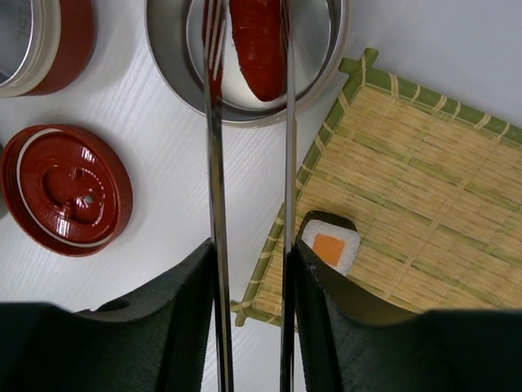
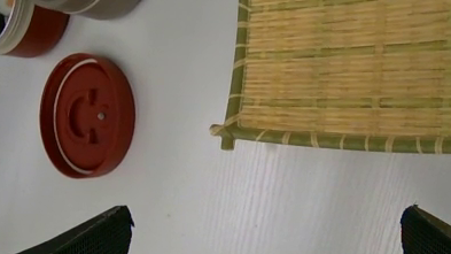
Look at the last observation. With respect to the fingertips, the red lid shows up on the left side of the frame.
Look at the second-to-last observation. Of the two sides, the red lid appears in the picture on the left.
